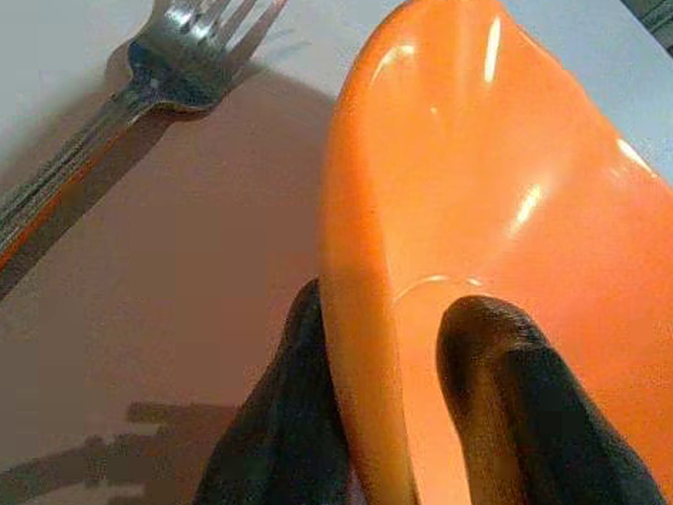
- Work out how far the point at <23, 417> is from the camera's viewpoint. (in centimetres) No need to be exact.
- about 10 centimeters
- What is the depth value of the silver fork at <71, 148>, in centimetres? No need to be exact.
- about 12 centimeters
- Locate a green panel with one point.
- no green panel visible
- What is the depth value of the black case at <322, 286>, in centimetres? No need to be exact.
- not in this picture
